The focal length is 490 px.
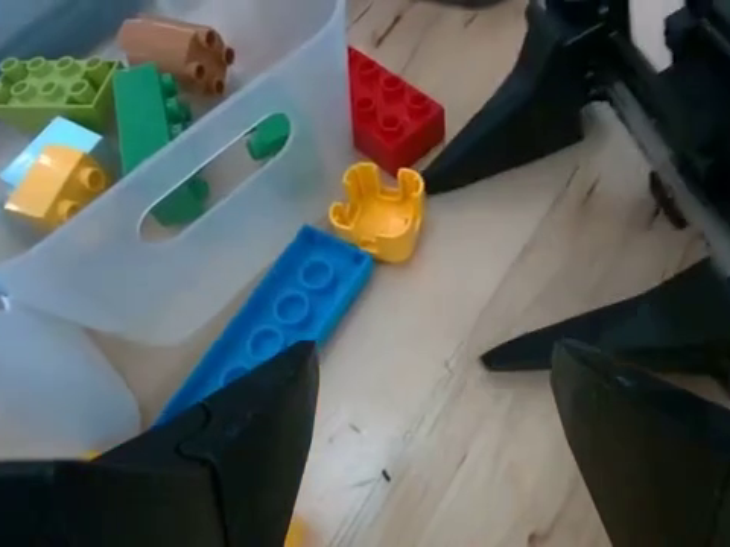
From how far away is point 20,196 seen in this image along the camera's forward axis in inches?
7.61

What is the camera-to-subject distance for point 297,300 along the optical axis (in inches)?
7.33

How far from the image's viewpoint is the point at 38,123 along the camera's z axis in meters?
0.251

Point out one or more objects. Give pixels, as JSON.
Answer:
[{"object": "clear bin", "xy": [212, 228]}]

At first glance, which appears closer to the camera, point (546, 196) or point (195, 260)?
point (195, 260)

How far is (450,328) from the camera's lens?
7.29 inches

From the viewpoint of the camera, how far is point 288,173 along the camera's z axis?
187 mm

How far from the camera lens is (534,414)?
0.166m

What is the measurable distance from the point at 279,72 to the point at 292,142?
0.095 ft

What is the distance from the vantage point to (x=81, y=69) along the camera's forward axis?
0.251 metres

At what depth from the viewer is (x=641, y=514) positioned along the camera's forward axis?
72 mm

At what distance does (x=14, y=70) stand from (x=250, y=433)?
27.1cm

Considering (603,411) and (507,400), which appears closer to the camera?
(603,411)

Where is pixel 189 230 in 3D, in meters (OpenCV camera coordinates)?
(-0.056, -0.014, 0.162)

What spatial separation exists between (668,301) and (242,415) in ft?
0.397

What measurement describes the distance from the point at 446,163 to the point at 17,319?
0.509ft

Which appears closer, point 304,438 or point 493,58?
point 304,438

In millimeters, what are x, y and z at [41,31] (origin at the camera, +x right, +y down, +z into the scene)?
(-171, -128, 271)
